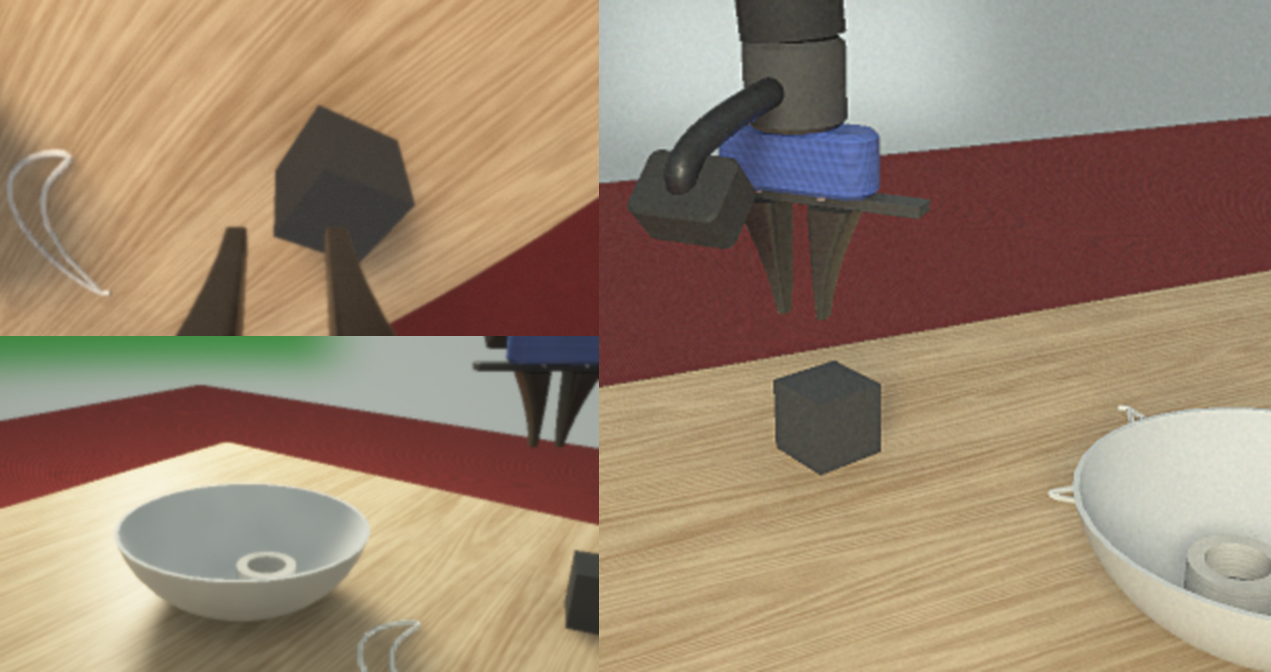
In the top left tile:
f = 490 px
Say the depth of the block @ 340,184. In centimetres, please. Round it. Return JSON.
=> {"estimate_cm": 20}
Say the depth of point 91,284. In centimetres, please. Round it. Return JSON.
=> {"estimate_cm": 31}
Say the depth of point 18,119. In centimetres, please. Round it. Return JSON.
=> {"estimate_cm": 23}
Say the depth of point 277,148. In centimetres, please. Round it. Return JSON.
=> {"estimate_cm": 24}
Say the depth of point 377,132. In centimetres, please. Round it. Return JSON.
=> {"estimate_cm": 24}
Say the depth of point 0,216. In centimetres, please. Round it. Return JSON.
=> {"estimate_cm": 27}
